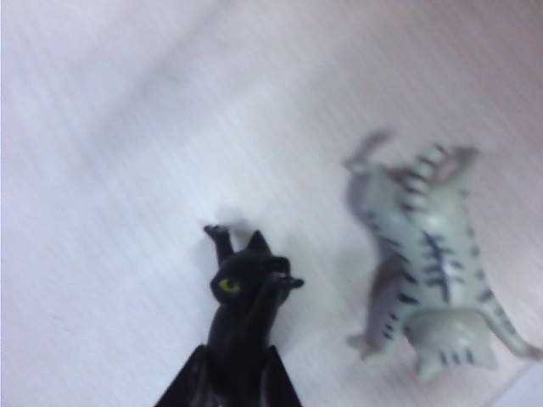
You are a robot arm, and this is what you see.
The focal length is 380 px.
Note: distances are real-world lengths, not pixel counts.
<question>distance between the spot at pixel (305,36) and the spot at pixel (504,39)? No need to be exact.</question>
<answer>0.05 meters</answer>
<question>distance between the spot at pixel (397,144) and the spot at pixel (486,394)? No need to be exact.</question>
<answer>0.07 meters</answer>
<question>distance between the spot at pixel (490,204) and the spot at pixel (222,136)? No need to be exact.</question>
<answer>0.08 meters</answer>
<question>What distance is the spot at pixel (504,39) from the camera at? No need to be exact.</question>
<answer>0.10 meters</answer>
